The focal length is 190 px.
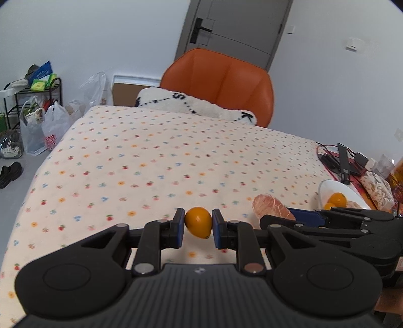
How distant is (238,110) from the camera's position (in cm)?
70.3

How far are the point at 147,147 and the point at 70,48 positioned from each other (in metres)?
1.581

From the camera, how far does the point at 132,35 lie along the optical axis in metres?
1.151

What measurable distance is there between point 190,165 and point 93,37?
5.123ft

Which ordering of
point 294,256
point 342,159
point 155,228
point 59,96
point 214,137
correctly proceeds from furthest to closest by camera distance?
point 59,96, point 342,159, point 214,137, point 155,228, point 294,256

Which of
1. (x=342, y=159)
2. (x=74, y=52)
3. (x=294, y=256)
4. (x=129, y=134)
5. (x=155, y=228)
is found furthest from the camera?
(x=74, y=52)

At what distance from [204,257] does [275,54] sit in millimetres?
1878

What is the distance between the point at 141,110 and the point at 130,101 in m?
1.190

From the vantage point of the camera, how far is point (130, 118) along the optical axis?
36.2cm

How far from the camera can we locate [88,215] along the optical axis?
0.575 feet

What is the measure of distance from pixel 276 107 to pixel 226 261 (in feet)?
5.166

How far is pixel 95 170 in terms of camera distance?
0.749 ft

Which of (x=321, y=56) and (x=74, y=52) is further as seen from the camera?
(x=74, y=52)

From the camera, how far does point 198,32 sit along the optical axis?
124.3 centimetres

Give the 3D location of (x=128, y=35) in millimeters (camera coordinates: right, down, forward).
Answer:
(-569, -1065, 1142)

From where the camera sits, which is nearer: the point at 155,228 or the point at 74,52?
the point at 155,228

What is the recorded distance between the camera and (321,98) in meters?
1.013

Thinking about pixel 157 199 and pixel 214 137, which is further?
pixel 214 137

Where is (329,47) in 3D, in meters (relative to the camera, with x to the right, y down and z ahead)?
(0.905, -0.841, 0.860)

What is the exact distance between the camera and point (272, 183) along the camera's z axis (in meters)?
0.311

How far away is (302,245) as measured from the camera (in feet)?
0.246

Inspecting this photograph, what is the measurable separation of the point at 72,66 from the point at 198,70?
1259 millimetres

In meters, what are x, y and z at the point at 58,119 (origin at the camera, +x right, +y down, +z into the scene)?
(-0.975, -0.342, 0.993)
